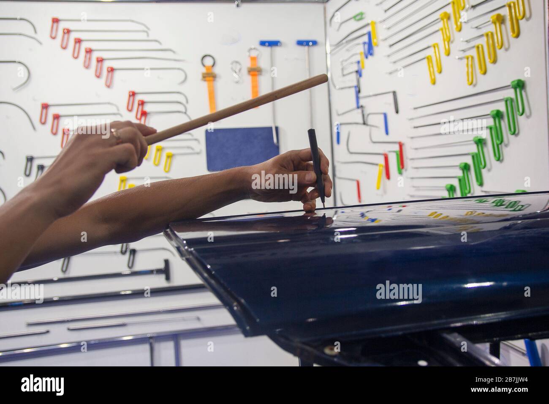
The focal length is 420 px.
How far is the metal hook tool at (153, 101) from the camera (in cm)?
232.6
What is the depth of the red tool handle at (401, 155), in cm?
189.6
